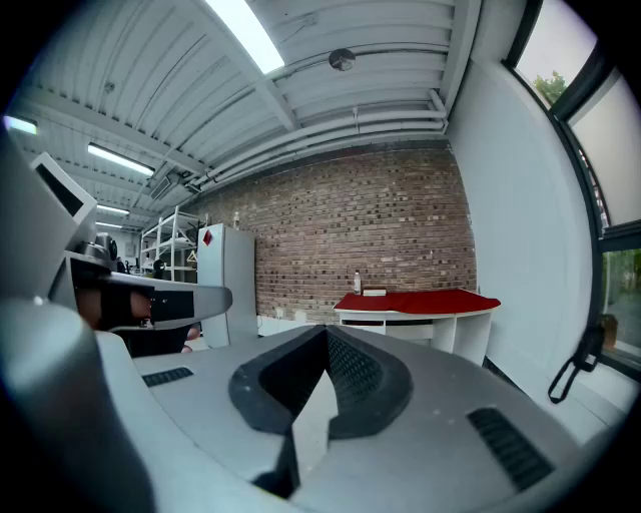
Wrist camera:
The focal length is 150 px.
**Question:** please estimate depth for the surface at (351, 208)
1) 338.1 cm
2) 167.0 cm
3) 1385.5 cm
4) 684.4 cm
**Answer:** 2

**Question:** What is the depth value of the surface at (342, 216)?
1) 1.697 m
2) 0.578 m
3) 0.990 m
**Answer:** 1

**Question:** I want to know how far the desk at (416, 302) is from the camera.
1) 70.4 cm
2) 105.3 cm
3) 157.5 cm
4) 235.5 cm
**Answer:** 2

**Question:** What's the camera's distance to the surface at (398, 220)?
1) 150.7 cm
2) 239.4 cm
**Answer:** 1

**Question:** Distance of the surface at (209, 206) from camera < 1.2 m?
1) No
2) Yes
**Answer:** 1

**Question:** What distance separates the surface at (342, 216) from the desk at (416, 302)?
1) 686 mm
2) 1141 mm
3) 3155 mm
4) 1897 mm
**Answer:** 2

